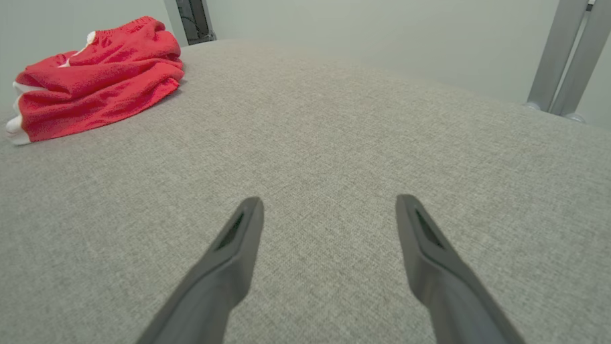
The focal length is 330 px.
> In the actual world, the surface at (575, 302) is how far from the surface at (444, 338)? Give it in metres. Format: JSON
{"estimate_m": 0.092}
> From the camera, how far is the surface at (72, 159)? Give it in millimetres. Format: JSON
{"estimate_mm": 253}
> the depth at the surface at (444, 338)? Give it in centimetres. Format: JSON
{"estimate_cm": 7.0}
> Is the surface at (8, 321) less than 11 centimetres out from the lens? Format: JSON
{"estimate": false}
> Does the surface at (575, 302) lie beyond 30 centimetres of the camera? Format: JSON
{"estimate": false}
